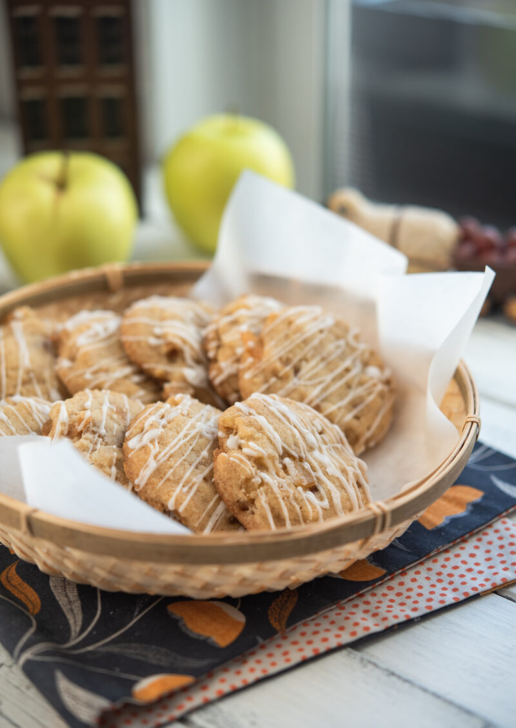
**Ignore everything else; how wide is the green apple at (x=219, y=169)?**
7.9 centimeters

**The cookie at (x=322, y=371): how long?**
6.7 centimeters

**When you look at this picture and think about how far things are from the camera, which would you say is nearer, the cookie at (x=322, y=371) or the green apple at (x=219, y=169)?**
the cookie

